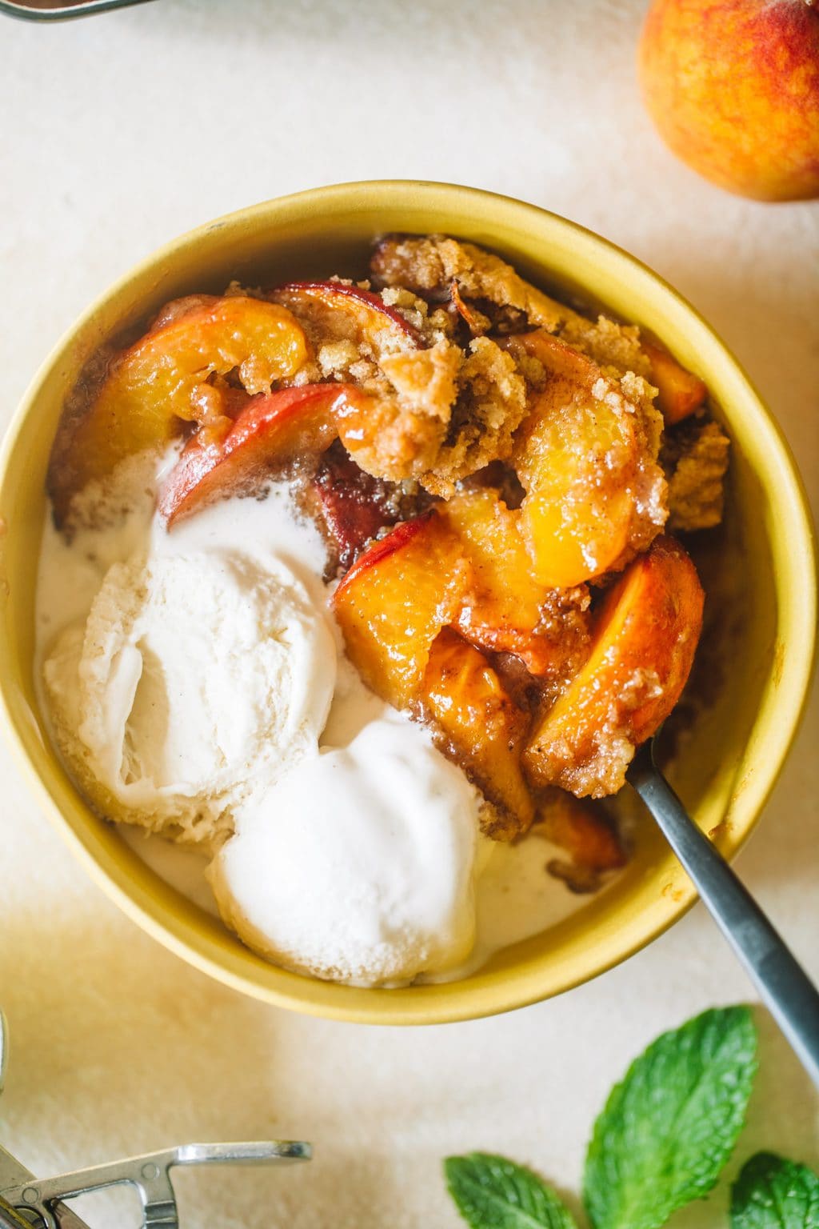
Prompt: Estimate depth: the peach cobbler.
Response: 0.300 m or so.

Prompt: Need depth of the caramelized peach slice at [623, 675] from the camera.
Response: The camera is 0.292 m from the caramelized peach slice at [623, 675].

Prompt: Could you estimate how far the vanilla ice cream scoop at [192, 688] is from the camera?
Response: The depth is 0.305 m.

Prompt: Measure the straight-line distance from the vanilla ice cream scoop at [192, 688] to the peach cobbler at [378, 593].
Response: About 0.038 m.

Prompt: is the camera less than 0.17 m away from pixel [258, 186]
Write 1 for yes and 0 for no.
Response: 0

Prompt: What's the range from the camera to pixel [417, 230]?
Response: It's 0.311 m away.

